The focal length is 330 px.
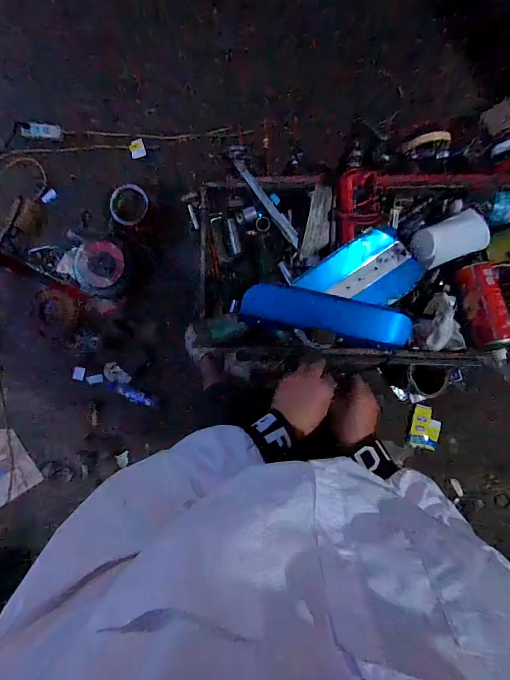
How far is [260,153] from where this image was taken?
2.352 ft

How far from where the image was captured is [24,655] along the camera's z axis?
18.4 cm

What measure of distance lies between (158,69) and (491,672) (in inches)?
32.88

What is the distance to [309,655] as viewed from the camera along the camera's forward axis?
0.562 ft

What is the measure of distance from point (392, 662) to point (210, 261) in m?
0.668

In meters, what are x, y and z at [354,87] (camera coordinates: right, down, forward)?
(0.190, -0.482, 0.680)

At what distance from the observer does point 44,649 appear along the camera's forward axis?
0.186 meters

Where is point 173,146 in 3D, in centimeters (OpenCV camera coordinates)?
(-16.0, -37.2, 66.1)

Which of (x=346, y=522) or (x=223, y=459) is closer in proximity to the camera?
(x=346, y=522)

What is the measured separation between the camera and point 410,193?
2.342 ft

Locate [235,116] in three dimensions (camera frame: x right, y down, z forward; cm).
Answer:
(-4.0, -43.7, 68.2)

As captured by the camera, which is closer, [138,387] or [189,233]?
[138,387]

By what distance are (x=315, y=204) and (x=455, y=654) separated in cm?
65.9

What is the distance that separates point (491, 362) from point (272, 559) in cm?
64.8

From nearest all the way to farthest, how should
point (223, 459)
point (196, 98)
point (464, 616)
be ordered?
point (464, 616)
point (223, 459)
point (196, 98)

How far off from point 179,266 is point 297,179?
304 millimetres

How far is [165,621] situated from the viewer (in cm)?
17.2

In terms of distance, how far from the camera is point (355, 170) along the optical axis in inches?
24.79

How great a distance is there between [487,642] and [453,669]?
0.034m

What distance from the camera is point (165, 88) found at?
615mm

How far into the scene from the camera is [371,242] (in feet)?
2.178

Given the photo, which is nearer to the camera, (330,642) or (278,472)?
(330,642)

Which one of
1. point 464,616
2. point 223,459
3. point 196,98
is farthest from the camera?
point 196,98
